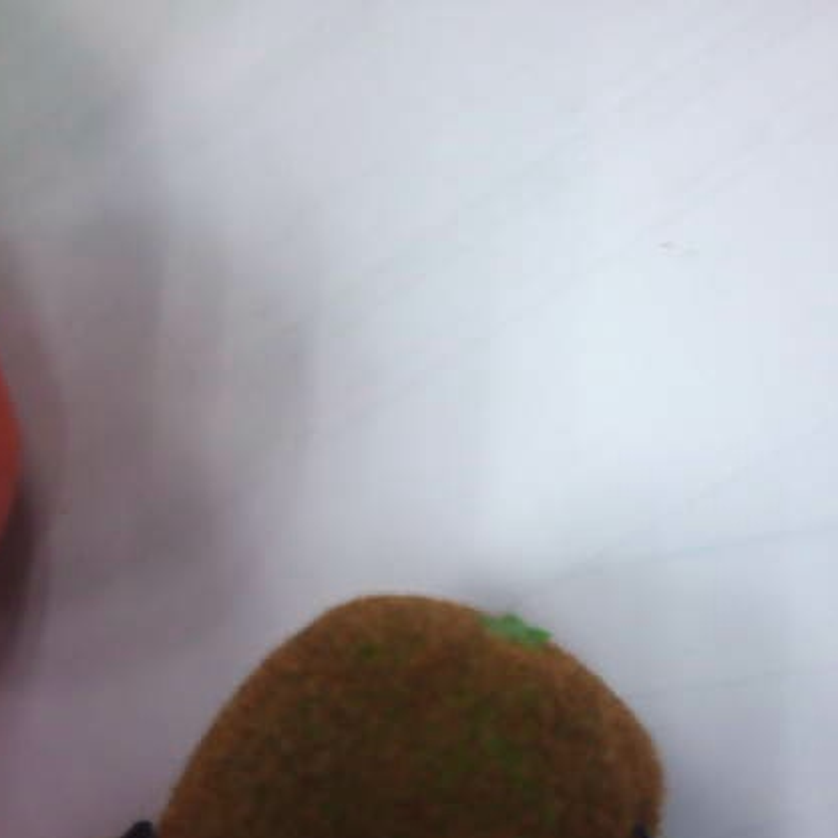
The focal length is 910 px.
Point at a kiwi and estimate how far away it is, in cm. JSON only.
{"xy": [421, 788], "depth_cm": 8.9}
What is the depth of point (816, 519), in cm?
13.1
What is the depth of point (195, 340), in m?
0.154
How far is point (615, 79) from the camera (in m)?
0.144
